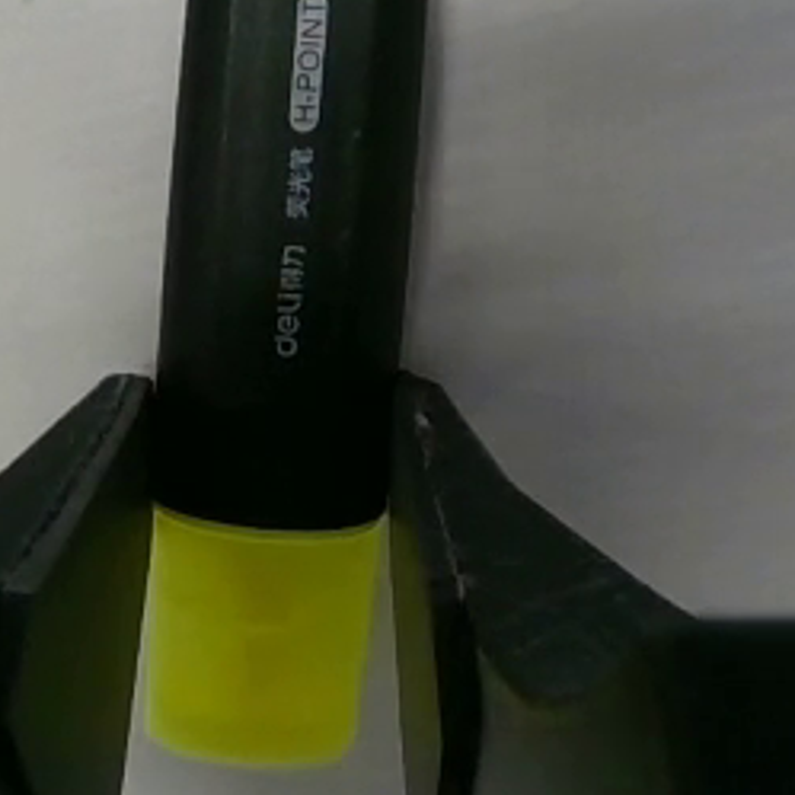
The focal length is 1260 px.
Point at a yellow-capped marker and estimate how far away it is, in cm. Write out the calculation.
Position in the image: (288, 250)
Edge pixels: (163, 292), (404, 312)
Span in the image = √((404 − 163)² + (312 − 292)²) = 242 px
Actual span ≈ 2.7 cm
Distance from the camera = focal length × actual span ÷ span in the image = 1260 × 2.7 ÷ 242 = 14.1 cm
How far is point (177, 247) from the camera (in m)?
0.136
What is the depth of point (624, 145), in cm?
13.8
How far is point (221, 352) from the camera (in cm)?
13.4
